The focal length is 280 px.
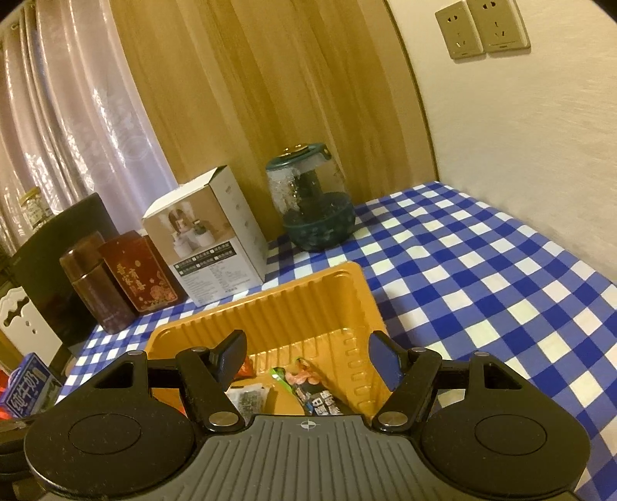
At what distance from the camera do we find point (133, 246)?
44.2 centimetres

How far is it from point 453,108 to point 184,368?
1.762 ft

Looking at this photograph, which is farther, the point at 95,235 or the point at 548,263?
the point at 95,235

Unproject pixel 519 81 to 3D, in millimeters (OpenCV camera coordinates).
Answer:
(265, -232, 231)

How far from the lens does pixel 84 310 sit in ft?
2.253

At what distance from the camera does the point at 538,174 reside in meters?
0.280

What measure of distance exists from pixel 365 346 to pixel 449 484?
23.4cm

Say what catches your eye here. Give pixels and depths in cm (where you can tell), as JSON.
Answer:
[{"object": "blue milk carton", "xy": [31, 385]}, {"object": "tray", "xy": [292, 304], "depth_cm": 31.4}]

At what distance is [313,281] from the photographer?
306 millimetres

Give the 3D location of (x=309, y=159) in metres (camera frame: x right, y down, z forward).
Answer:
(0.002, -0.158, 0.408)

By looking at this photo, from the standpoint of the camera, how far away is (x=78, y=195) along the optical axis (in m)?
1.170

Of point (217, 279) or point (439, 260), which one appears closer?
point (439, 260)

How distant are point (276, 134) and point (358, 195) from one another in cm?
20.6

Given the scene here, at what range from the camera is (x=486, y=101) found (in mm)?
315

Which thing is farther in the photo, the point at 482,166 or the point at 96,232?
the point at 96,232

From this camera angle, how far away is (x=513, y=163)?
32.3cm

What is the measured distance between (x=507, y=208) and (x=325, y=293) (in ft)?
1.107

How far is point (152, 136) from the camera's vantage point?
117.9 cm
